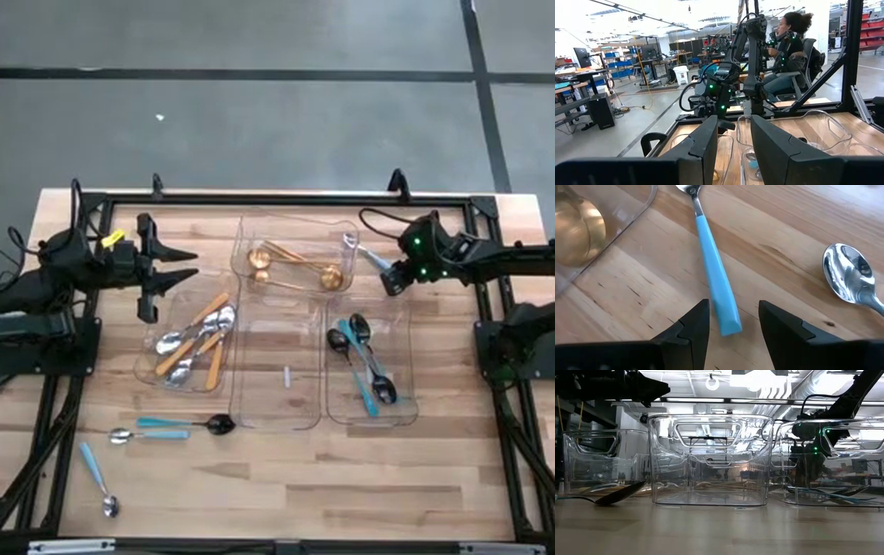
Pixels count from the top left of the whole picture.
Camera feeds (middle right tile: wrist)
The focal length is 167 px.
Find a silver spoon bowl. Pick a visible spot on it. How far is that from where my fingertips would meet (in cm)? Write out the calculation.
Where the fingertips would meet: pixel (738, 305), depth ≈ 10.9 cm
Silver spoon bowl: pixel (847, 280), depth ≈ 10.7 cm
Ahead = object depth - fingertip depth = 10.7 - 10.9 = -0.2 cm
Right of the fingertips ≈ 7.0 cm
Down from the fingertips ≈ -1.7 cm
Straight-line distance = √(ahead² + right² + down²) = √((-0.2)² + 7.0² + (-1.7)²) = 7.2 cm
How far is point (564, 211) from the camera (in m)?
0.137
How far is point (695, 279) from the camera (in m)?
0.125
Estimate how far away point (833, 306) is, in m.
0.109
